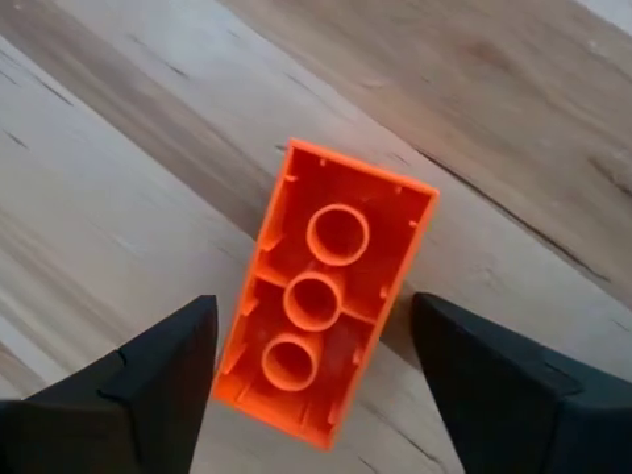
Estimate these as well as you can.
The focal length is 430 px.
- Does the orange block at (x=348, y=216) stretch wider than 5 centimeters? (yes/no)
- no
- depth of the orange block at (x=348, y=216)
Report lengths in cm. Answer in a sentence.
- The camera is separated from the orange block at (x=348, y=216) by 8.9 centimeters.
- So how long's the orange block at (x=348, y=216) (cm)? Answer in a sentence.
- Taking its longest dimension, the orange block at (x=348, y=216) measures about 6.0 centimeters.
